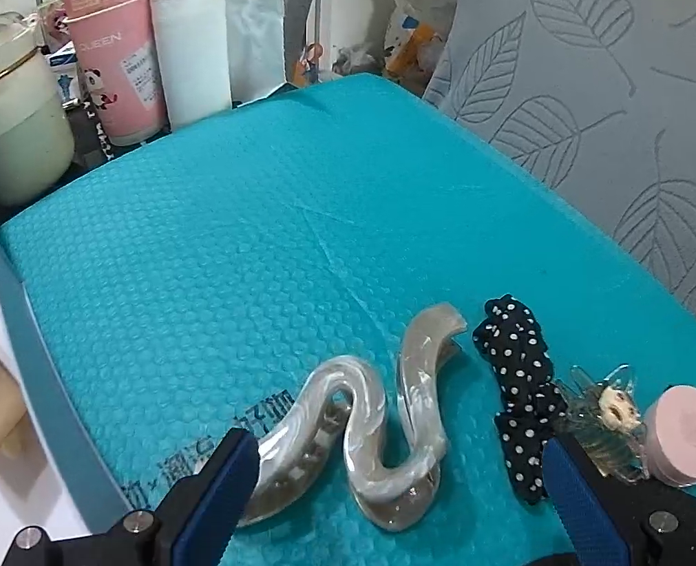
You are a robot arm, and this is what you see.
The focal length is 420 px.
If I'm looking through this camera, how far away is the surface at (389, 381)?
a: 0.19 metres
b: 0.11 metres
a: 0.19 metres
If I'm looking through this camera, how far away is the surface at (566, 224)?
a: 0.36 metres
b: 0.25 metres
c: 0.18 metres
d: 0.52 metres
b: 0.25 metres
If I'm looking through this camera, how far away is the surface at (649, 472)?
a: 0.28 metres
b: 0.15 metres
b: 0.15 metres
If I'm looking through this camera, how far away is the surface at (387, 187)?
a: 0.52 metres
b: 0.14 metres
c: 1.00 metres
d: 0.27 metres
d: 0.27 metres
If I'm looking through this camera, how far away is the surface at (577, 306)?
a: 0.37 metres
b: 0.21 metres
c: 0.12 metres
b: 0.21 metres
